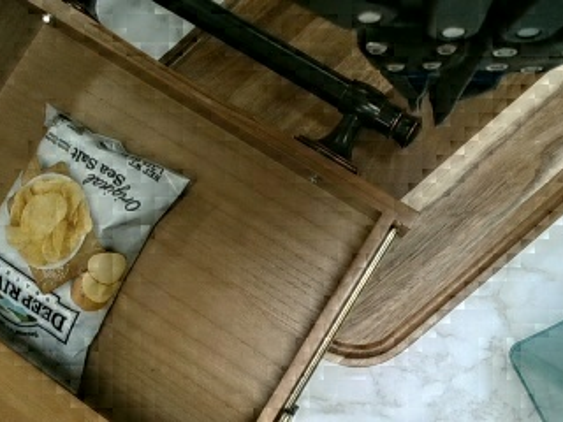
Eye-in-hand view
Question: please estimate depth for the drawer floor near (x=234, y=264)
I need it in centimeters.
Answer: Looks like 43.0 cm.

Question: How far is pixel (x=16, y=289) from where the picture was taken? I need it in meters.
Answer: Roughly 0.423 m from the viewpoint.

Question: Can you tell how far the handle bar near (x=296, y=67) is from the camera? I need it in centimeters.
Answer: Roughly 38.3 cm.

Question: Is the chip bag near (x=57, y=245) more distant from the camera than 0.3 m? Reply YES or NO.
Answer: YES

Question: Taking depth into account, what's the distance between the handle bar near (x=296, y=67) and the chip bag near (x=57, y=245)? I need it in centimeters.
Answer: I get 21.8 cm.

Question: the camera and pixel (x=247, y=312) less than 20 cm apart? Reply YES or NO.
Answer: NO

